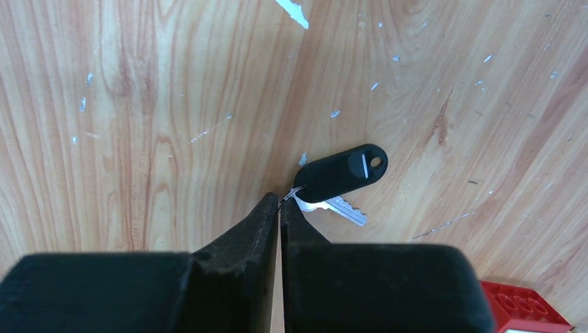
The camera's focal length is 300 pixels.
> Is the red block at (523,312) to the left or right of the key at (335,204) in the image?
right
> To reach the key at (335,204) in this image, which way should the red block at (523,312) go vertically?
up
